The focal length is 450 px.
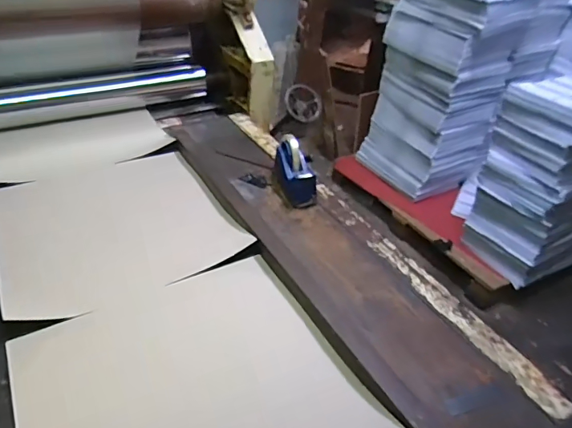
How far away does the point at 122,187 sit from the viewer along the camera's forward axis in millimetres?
1050

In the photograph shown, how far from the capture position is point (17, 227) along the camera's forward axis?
890 millimetres

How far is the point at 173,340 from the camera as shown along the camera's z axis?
30.45 inches

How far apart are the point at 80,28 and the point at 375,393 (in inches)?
44.16

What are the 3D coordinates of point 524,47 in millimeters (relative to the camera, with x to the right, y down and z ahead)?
(1140, -799, 2165)

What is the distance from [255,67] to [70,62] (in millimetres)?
518

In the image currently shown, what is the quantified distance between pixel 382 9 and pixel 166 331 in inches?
97.29

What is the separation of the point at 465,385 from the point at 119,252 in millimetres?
653

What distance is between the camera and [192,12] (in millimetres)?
1230

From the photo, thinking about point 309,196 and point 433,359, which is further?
point 309,196

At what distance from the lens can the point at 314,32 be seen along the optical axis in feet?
7.76

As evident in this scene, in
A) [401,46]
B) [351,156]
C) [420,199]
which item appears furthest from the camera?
[351,156]

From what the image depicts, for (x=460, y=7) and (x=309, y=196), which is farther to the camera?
(x=460, y=7)

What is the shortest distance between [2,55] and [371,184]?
1922mm

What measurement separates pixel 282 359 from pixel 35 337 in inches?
15.53

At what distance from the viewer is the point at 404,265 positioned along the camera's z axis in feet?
2.96

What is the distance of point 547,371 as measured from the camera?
180.4cm

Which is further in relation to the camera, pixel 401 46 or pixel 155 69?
pixel 401 46

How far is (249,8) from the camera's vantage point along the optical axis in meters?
1.31

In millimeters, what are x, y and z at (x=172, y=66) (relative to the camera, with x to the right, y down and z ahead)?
(-361, -470, 1401)

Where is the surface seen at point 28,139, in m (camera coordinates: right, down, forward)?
(-0.693, -0.200, 1.182)

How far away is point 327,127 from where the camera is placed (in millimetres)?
2740

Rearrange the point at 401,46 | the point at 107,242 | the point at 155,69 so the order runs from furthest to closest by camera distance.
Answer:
1. the point at 401,46
2. the point at 155,69
3. the point at 107,242
